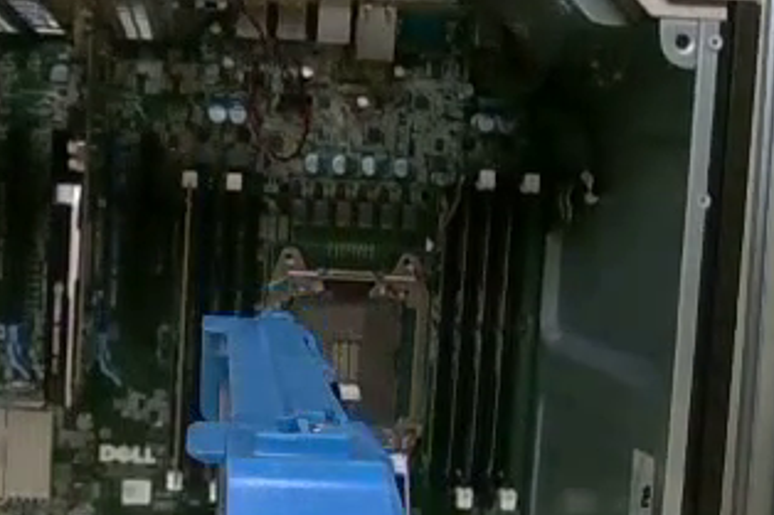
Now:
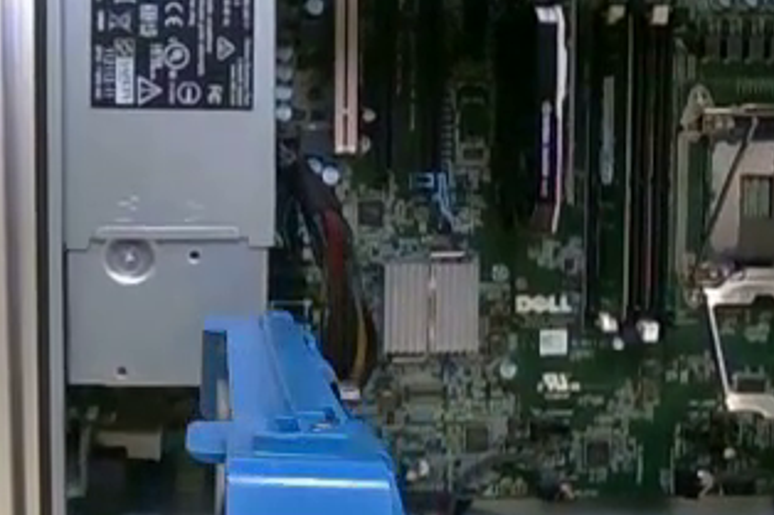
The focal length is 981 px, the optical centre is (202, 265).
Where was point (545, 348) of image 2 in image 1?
[128, 498]
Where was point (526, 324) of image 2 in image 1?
[108, 473]
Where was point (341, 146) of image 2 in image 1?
out of view
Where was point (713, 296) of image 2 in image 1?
hidden
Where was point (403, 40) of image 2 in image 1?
out of view
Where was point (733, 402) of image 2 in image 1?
out of view
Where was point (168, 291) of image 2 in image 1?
out of view
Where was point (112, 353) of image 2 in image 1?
out of view
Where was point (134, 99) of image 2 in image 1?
out of view
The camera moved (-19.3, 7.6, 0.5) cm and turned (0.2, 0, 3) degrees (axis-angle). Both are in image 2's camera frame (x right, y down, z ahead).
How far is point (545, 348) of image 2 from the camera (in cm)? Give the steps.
In image 1: (128, 498)
Lens distortion: small
Corrected for the turn = (128, 498) rotated by (-0.2, 0, -3) degrees = (140, 505)
Parallax in x = 140 - 545 = -405 px
Pixels from centre = 140 - 202 = -62 px
Depth = (focal length * move right - pixels from centre * move ahead) / parallax = (981 * (-19.3) - (-62) * 0.5) / (-405) = (-18933.3 - (-31)) / (-405) = -18902.3 / (-405) = 46.7 cm
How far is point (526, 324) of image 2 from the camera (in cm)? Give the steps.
In image 1: (108, 473)
Lens distortion: small
Corrected for the turn = (108, 473) rotated by (-0.2, 0, -3) degrees = (119, 481)
Parallax in x = 119 - 526 = -407 px
Pixels from centre = 119 - 202 = -83 px
Depth = (focal length * move right - pixels from centre * move ahead) / parallax = (981 * (-19.3) - (-83) * 0.5) / (-407) = (-18933.3 - (-41.5)) / (-407) = -18891.8 / (-407) = 46.4 cm
